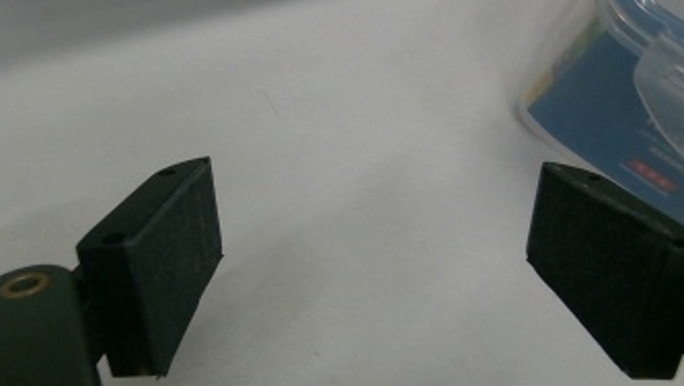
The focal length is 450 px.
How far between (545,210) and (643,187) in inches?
4.00

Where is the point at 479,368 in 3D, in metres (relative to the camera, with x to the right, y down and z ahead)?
(0.044, 0.056, 0.140)

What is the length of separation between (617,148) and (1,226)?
8.14 inches

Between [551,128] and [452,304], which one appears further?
[551,128]

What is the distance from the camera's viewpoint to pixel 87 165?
5.42 inches

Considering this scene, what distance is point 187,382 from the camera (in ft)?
0.383

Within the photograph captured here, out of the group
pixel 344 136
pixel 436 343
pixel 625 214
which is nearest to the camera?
pixel 625 214

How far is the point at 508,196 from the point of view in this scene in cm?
17.8

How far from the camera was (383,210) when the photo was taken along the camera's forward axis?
0.522 feet

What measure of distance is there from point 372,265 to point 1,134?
0.399 feet

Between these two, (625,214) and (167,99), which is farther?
(167,99)

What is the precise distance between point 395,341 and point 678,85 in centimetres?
12.1

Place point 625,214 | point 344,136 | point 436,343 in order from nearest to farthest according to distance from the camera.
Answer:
1. point 625,214
2. point 436,343
3. point 344,136

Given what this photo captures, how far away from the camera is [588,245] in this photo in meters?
0.088

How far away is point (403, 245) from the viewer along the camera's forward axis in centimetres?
15.4

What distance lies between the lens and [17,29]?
0.154 metres

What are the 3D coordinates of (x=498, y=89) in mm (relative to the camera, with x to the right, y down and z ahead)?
(73, -48, 208)

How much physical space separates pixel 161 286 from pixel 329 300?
6.9cm

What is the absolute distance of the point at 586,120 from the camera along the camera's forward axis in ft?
0.564

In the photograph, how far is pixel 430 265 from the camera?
153 mm

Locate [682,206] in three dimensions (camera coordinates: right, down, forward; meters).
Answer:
(0.130, 0.005, 0.167)

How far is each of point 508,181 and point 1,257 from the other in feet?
0.567

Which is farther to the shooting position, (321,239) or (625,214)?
(321,239)
